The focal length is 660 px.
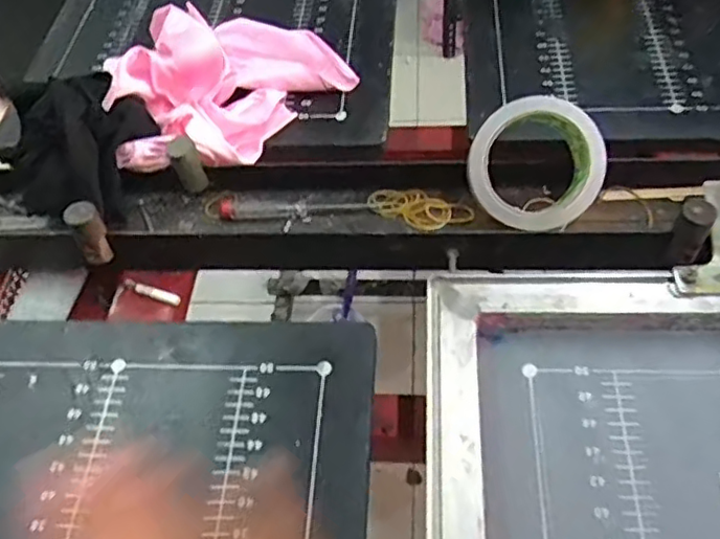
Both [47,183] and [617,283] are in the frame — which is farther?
[47,183]

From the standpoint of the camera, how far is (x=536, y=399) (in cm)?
46.6

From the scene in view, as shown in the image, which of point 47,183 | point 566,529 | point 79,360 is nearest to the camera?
point 566,529

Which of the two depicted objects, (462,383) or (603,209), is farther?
(603,209)

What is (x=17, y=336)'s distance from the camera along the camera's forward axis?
0.543 meters

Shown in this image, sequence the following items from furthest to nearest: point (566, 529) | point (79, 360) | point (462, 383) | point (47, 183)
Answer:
point (47, 183), point (79, 360), point (462, 383), point (566, 529)

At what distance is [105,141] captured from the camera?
57.4cm

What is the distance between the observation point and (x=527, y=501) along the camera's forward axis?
0.422m

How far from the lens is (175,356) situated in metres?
0.516

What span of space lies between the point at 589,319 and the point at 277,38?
43.2 centimetres

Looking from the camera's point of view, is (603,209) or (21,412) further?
(603,209)

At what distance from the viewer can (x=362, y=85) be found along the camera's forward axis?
694 mm

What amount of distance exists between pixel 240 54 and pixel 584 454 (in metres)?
0.518

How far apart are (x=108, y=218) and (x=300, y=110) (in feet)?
0.711

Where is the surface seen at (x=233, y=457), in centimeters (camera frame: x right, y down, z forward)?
(-8.8, 13.1, 46.1)

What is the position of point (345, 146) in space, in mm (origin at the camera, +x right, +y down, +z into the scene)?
(-13, -118, 638)

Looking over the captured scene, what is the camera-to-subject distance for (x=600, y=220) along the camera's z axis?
540 mm

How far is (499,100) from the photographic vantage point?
63.9 centimetres

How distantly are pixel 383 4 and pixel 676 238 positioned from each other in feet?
1.423

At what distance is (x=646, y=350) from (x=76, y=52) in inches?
26.53

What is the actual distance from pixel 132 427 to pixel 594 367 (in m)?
0.339

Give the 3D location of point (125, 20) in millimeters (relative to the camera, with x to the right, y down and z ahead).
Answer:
(-279, -295, 799)

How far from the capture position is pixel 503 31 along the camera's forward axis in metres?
0.722
